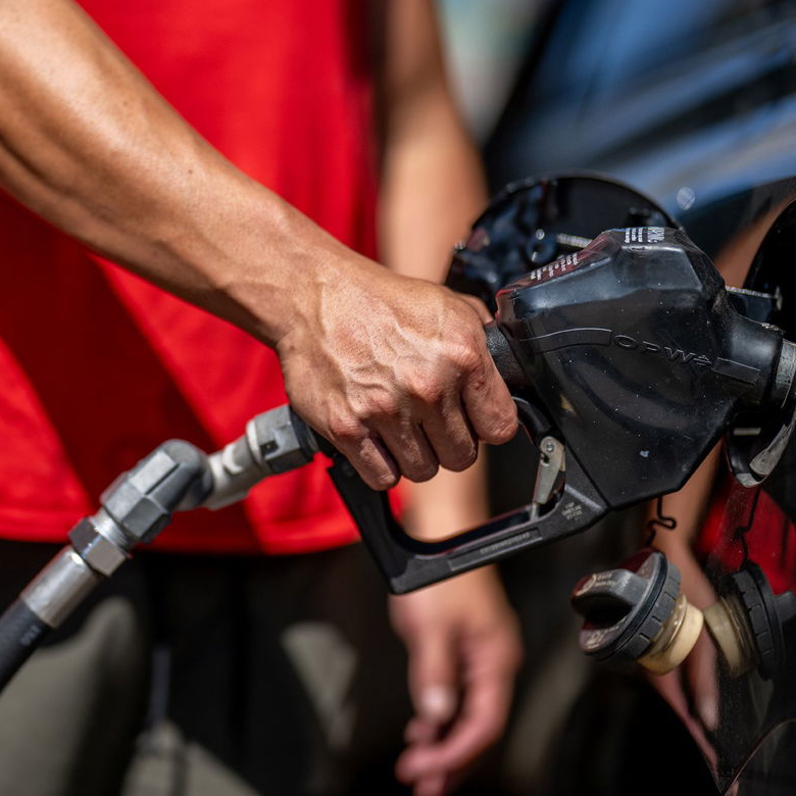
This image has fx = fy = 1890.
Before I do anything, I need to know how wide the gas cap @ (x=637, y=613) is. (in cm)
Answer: The gas cap @ (x=637, y=613): about 6.8 cm.
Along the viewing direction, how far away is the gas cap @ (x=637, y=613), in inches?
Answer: 37.9 in, roughly.
